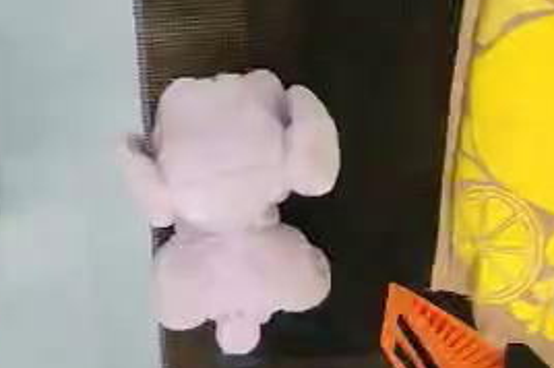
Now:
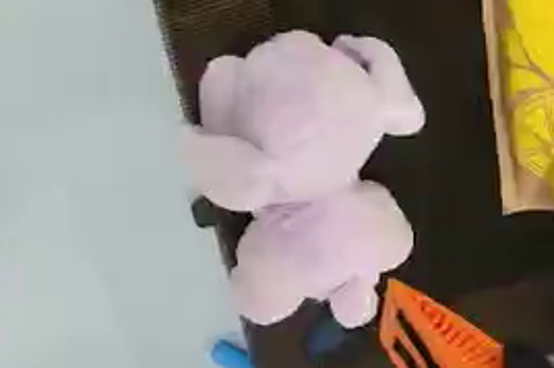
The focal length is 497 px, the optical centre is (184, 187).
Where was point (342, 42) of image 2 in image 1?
[291, 92]
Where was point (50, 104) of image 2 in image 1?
[73, 71]
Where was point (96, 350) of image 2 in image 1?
[64, 308]
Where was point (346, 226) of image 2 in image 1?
[244, 263]
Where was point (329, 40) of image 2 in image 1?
[286, 86]
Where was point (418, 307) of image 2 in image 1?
on the gripper
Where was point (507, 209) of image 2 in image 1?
[434, 286]
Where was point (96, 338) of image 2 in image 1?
[66, 297]
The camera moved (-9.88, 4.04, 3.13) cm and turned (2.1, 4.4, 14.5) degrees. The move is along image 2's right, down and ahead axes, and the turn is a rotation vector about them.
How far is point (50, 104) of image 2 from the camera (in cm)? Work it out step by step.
Match in image 1: (73, 71)
Lens distortion: small
Without the rotation = (73, 71) rotated by (-2.1, -4.4, -14.5) degrees = (10, 124)
Shift in x = 10 - 50 = -40 px
Pixels from centre = 10 - 184 = -174 px
Depth = (focal length * move right - pixels from centre * move ahead) / shift = (497 * (-9.88) - (-174) * 3.13) / (-40) = (-4910.36 - (-544.62)) / (-40) = -4365.74 / (-40) = 109.1 cm
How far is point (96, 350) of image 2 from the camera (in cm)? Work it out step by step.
Match in image 1: (64, 308)
Lens distortion: small
Without the rotation = (64, 308) rotated by (-2.1, -4.4, -14.5) degrees = (60, 362)
Shift in x = 60 - 96 = -36 px
Pixels from centre = 60 - 184 = -124 px
Depth = (focal length * move right - pixels from centre * move ahead) / shift = (497 * (-9.88) - (-124) * 3.13) / (-36) = (-4910.36 - (-388.12)) / (-36) = -4522.24 / (-36) = 125.6 cm
